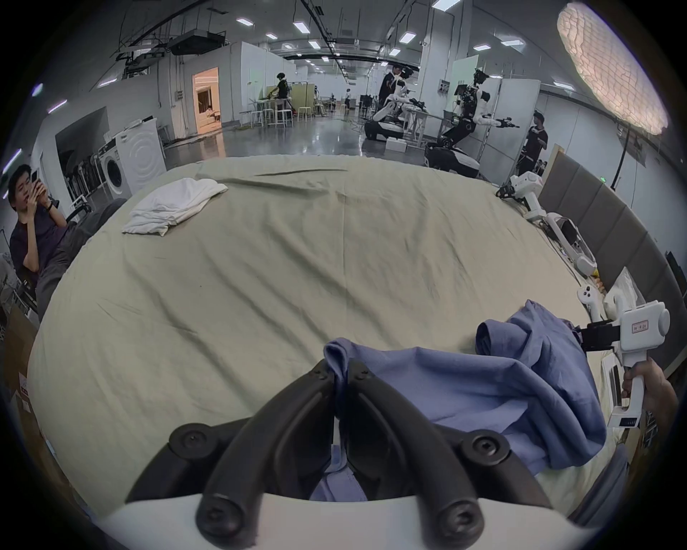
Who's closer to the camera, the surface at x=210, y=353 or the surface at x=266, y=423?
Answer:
the surface at x=266, y=423
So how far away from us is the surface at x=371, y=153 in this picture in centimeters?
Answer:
241.6 centimeters
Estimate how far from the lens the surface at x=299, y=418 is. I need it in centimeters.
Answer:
6.1 centimeters
